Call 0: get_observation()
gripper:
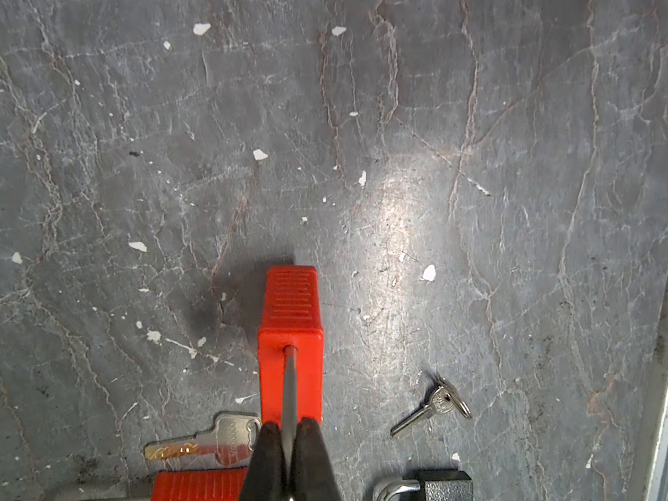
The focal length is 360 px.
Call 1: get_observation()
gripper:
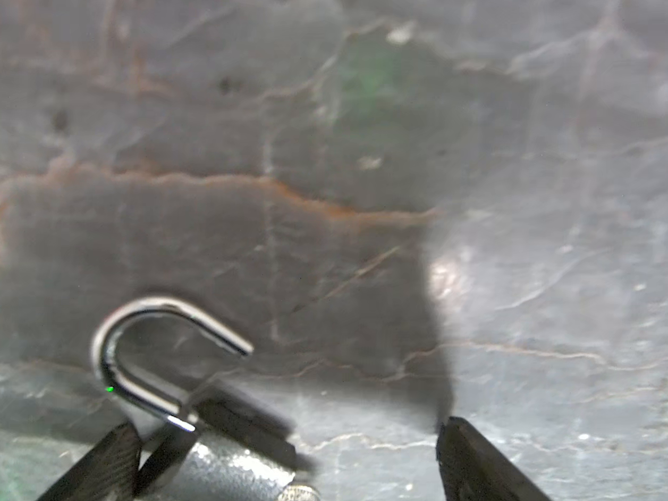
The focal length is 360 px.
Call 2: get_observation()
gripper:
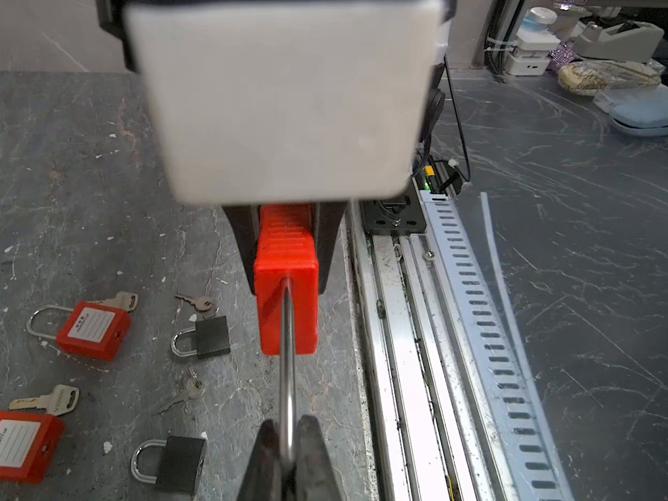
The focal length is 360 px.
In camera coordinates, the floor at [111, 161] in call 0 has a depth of 13.1 cm.
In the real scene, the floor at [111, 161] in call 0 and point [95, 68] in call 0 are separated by 3.2 cm, point to point.
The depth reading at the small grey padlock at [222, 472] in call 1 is 8.9 cm.
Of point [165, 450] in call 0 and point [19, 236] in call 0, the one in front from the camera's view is point [19, 236] in call 0.
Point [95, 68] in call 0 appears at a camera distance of 12.4 cm.
